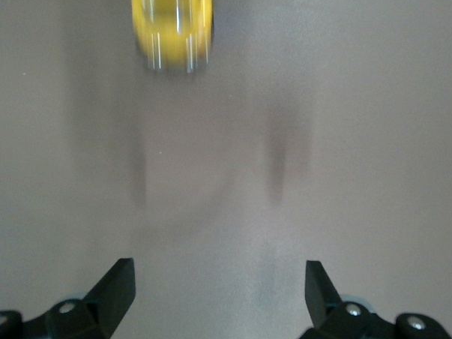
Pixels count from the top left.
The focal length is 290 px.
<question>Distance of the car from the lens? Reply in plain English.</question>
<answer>Close to 17.4 centimeters.</answer>
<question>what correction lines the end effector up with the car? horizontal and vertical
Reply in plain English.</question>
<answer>Move 3.1 centimeters to the left and 13.9 centimeters up.</answer>
